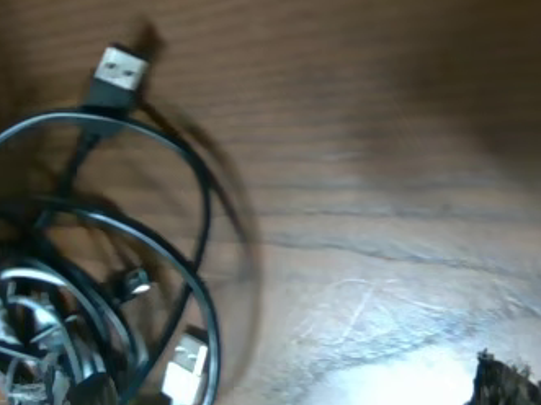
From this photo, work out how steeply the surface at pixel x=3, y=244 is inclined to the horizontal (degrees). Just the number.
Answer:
24
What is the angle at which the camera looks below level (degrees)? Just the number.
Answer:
65
